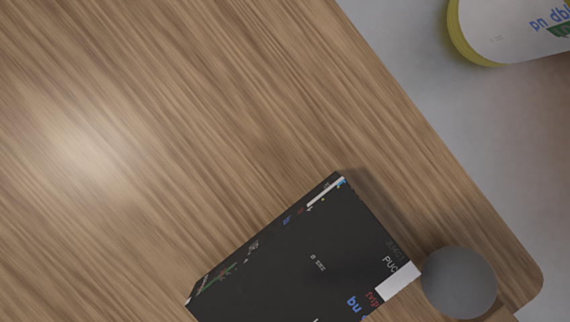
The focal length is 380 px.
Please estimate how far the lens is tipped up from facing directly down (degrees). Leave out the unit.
6
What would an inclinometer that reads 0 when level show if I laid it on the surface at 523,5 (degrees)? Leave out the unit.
90
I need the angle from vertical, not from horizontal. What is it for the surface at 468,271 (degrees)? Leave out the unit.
52
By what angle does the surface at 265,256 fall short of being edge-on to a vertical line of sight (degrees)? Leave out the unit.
90
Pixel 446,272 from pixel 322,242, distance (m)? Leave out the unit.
0.074
